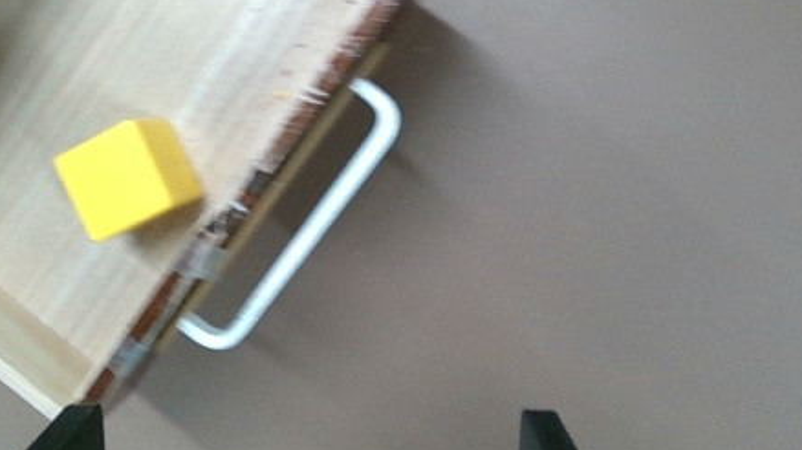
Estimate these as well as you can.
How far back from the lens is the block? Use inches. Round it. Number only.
14
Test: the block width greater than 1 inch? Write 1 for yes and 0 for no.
1
